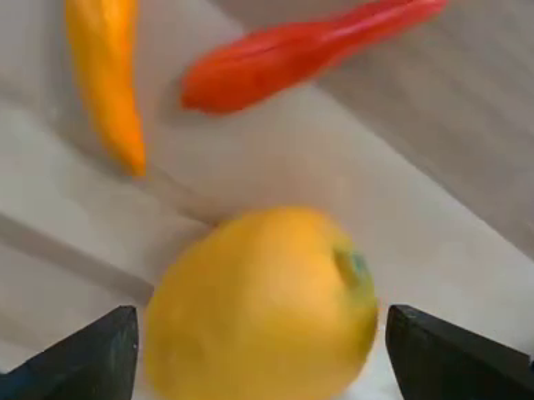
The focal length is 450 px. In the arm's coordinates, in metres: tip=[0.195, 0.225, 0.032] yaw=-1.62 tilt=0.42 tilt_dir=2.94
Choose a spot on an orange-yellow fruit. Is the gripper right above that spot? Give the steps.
Orange-yellow fruit: at (262, 309)
Going straight down, the gripper lands at: (272, 319)
Offset right in the picture ≈ -0.002 m
Offset up in the picture ≈ 0.001 m
Picture right, in the arm's axes = (cos(yaw), sin(yaw)) = (cos(-1.62), sin(-1.62)) = (-0.049, -0.999)
Picture up, in the arm's axes = (-sin(yaw), cos(yaw)) = (0.999, -0.049)
Move = offset right × picture right + offset up × picture up = -0.002 × (-0.049, -0.999) + 0.001 × (0.999, -0.049) = (0.001, 0.002) m
New position = tip + move = (0.195, 0.225) + (0.001, 0.002) = (0.196, 0.227) m
Distance to move = √(0.001² + 0.002²) = 0.002 m
Lined up (within 0.02 m)? 0.002 < 0.02, so yes
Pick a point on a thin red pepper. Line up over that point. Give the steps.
Thin red pepper: at (280, 55)
Going straight down, the gripper lands at: (272, 319)
Offset right in the picture ≈ -0.002 m
Offset up in the picture ≈ 0.053 m
Picture right, in the arm's axes = (cos(yaw), sin(yaw)) = (cos(-1.62), sin(-1.62)) = (-0.049, -0.999)
Picture up, in the arm's axes = (-sin(yaw), cos(yaw)) = (0.999, -0.049)
Move = offset right × picture right + offset up × picture up = -0.002 × (-0.049, -0.999) + 0.053 × (0.999, -0.049) = (0.053, -0.001) m
New position = tip + move = (0.195, 0.225) + (0.053, -0.001) = (0.248, 0.224) m
Distance to move = √(0.053² + (-0.001)²) = 0.053 m
Lined up before moving (within 0.02 m)? 0.053 ≥ 0.02, so no
